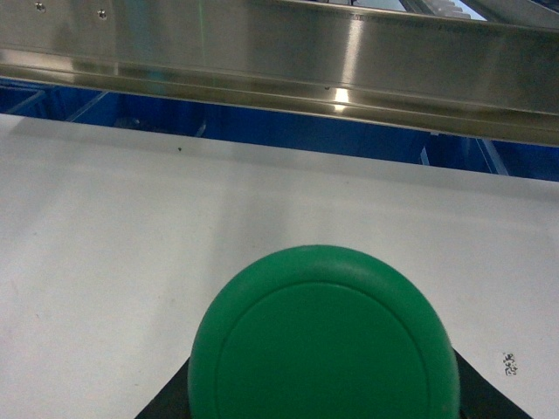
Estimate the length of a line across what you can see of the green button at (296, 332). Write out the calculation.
Real size ≈ 4.7 cm
Opposite edges: (197, 332), (445, 332)
Size in the image = 445 − 197 = 248 px
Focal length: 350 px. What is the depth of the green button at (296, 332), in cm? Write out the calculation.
Distance from the camera = focal length × real size / size in the image = 350 × 4.7 / 248 = 6.6 cm
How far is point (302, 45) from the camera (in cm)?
30.5
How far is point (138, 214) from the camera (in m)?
0.363
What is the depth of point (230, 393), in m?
0.062
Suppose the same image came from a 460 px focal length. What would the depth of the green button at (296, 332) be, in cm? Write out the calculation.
Distance from the camera = focal length × real size / size in the image = 460 × 4.7 / 248 = 8.7 cm
